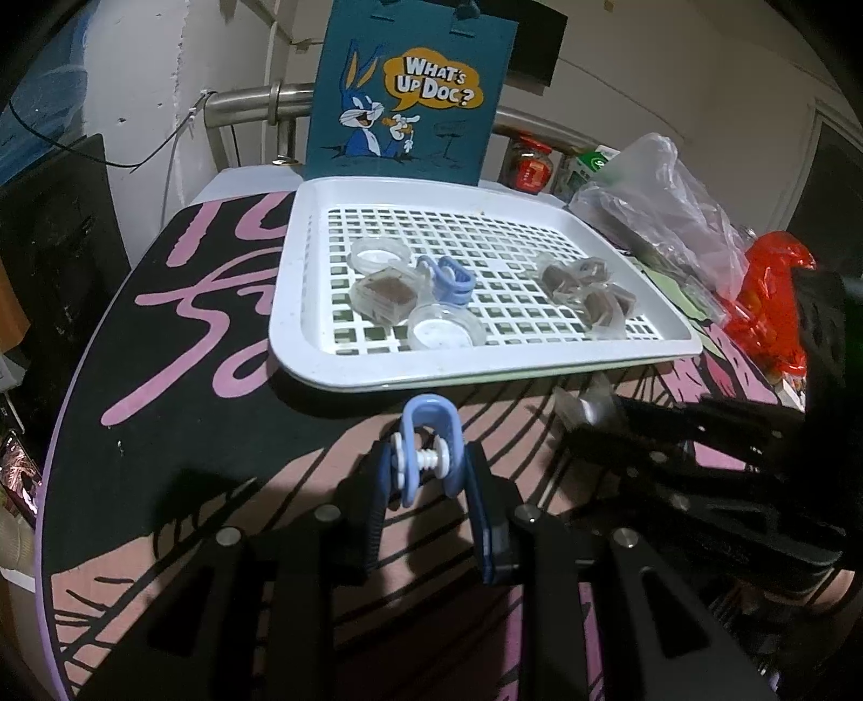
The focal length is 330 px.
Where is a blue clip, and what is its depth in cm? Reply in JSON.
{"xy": [436, 412], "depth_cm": 12.9}
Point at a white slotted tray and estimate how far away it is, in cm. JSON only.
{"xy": [382, 207], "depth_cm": 30.1}
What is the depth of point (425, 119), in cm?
37.3
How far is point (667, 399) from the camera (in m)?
0.207
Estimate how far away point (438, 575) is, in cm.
10.9
